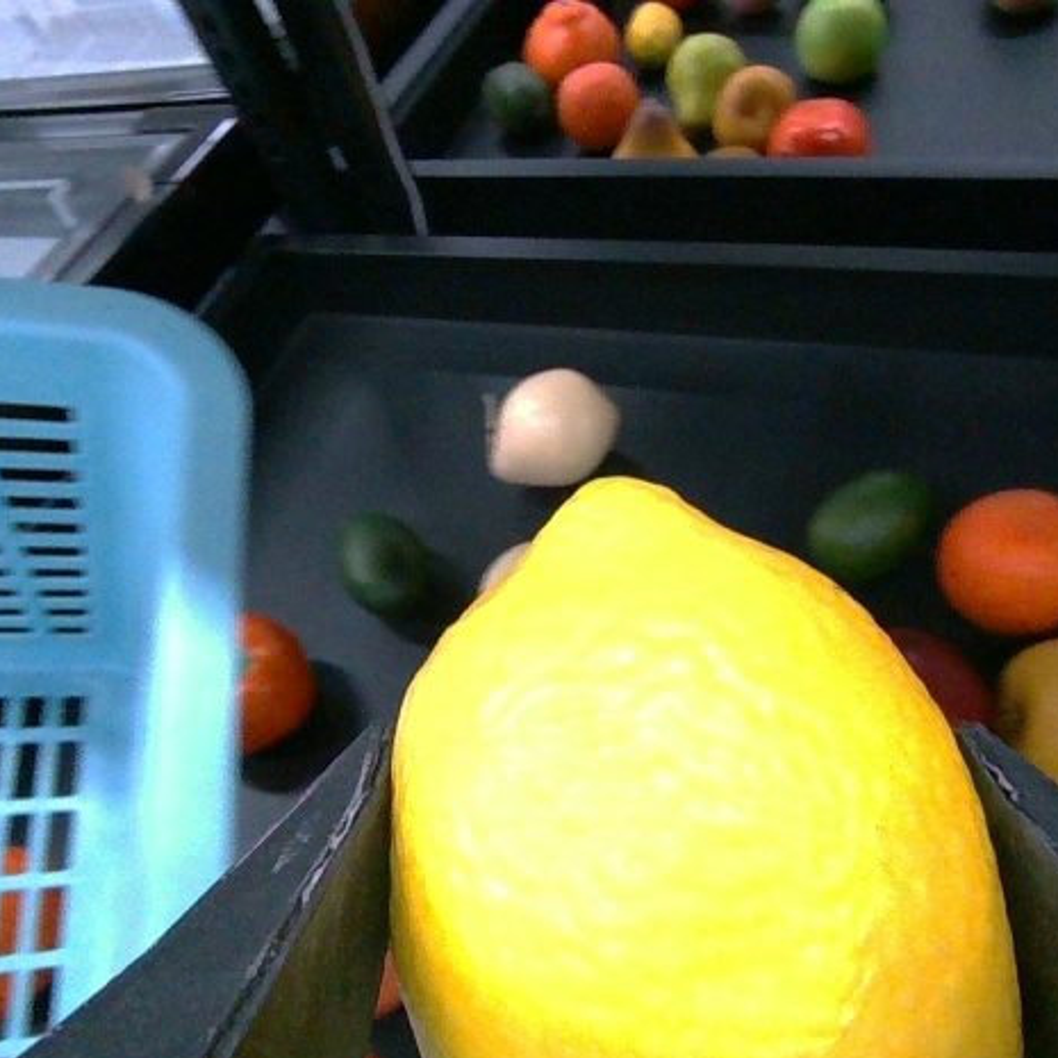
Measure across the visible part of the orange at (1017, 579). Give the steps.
Physical size ≈ 8.1 cm
Opposite edges: (1017, 490), (1017, 633)
Apparent size = 633 - 490 = 143 px
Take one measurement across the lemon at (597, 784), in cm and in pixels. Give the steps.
Physical size ≈ 5.3 cm
Opposite edges: (394, 784), (970, 784)
Apparent size = 970 - 394 = 576 px
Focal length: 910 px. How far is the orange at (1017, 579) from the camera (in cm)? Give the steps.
Distance from the camera = focal length · physical size / apparent size = 910 · 8.1 / 143 = 51.5 cm
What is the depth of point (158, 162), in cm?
79.3
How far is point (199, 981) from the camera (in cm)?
6.3
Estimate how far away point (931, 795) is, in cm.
7.8
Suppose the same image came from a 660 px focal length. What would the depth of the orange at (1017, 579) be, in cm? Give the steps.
Distance from the camera = focal length · physical size / apparent size = 660 · 8.1 / 143 = 37.4 cm
